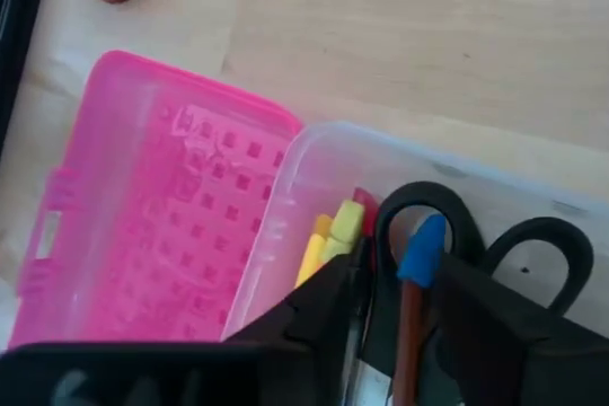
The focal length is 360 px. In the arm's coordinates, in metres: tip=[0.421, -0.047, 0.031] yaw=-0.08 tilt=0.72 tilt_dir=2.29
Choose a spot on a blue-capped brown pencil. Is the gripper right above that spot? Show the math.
Blue-capped brown pencil: pixel (420, 254)
Where the gripper would land: (403, 265)
Offset right in the image ≈ 0.006 m
Offset up in the image ≈ 0.003 m
Image right, in the arm's axes = (cos(yaw), sin(yaw)) = (cos(-0.08), sin(-0.08)) = (0.997, -0.080)
Image up, in the arm's axes = (-sin(yaw), cos(yaw)) = (0.080, 0.997)
Move = offset right · image right + offset up · image up = 0.006 · (0.997, -0.080) + 0.003 · (0.080, 0.997) = (0.006, 0.003) m
Target = tip + move = (0.421, -0.047) + (0.006, 0.003) = (0.427, -0.044) m
Length of the move = √(0.006² + 0.003²) = 0.007 m
Lined up (within 0.02 m)? 0.007 < 0.02, so yes
